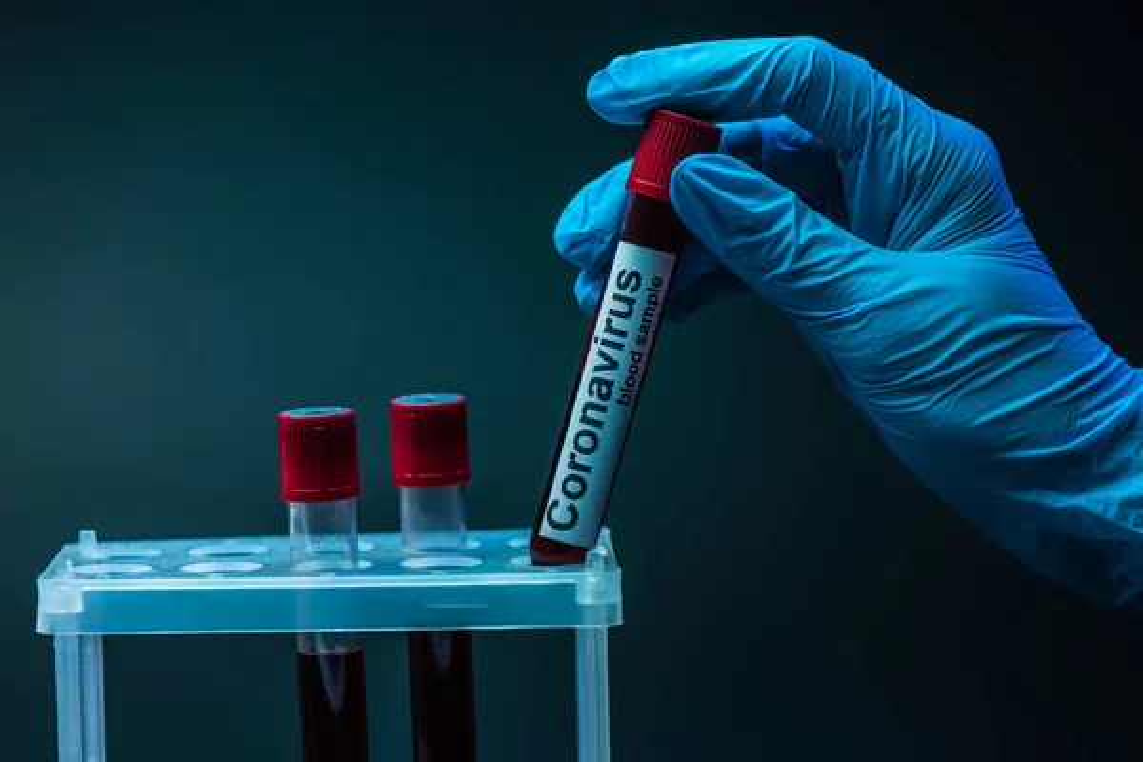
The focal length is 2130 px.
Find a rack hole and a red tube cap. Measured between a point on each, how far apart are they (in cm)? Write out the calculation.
Rack hole: pixel (227, 551), depth ≈ 49.3 cm
Red tube cap: pixel (667, 151), depth ≈ 47.1 cm
Difference in the image plane ≈ 13.6 cm
Depth difference = 49.3 - 47.1 = 2.2 cm
Straight-line distance = sqrt(difference in the image plane^2 + depth difference^2) = sqrt(13.6^2 + 2.2^2) = 13.8 cm
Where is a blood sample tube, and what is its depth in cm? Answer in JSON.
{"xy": [618, 347], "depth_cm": 46.7}
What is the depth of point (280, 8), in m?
0.559
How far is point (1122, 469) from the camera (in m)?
0.505
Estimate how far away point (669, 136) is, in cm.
47.2
